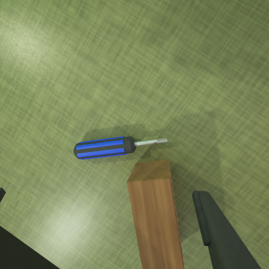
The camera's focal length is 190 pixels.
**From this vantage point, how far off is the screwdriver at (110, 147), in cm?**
About 18.4 cm.

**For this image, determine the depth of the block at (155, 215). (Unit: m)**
About 0.149 m.

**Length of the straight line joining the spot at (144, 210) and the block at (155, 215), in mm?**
About 10 mm.

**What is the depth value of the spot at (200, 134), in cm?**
About 18.7 cm.

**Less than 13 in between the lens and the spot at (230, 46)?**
Yep.

